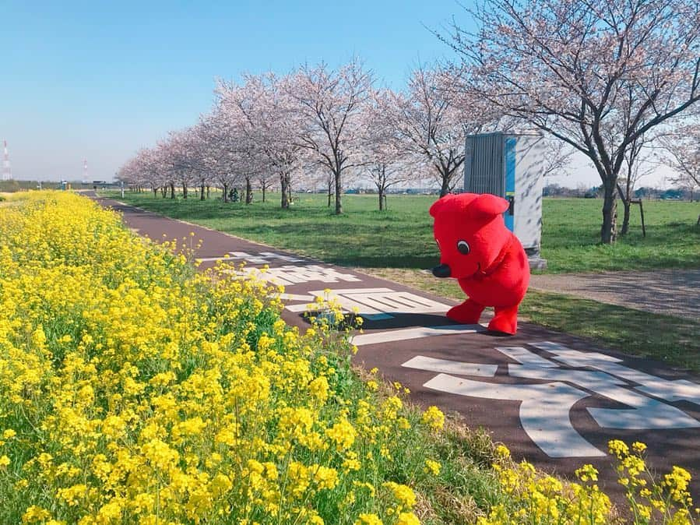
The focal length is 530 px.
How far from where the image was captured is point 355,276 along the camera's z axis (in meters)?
10.9

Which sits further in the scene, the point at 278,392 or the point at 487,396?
the point at 487,396

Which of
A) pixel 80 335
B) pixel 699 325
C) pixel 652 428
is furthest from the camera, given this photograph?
pixel 699 325

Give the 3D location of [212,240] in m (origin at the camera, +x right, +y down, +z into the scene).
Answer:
(-4.58, -0.74, 17.66)

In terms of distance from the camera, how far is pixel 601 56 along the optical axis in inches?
520

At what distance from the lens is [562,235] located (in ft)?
60.1

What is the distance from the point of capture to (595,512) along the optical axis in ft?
7.86

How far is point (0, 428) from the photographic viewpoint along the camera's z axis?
3330mm

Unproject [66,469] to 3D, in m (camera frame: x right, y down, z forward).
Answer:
(-1.20, 0.87, 2.23)

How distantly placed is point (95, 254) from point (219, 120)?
3406 cm

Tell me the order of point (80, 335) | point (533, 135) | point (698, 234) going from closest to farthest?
1. point (80, 335)
2. point (533, 135)
3. point (698, 234)

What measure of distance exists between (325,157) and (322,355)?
2853 centimetres

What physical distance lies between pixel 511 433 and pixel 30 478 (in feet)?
10.5

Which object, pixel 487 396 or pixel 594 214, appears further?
pixel 594 214

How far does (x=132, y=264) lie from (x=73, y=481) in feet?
18.9

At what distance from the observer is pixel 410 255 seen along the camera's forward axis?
1397 cm

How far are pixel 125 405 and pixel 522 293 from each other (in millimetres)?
4970

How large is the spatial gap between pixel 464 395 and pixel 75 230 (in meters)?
8.89

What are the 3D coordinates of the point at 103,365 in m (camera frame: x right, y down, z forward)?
(-1.91, 0.80, 4.11)

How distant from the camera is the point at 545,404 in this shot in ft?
15.2

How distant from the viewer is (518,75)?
558 inches

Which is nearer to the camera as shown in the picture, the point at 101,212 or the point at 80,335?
the point at 80,335

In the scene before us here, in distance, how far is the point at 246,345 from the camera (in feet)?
14.2
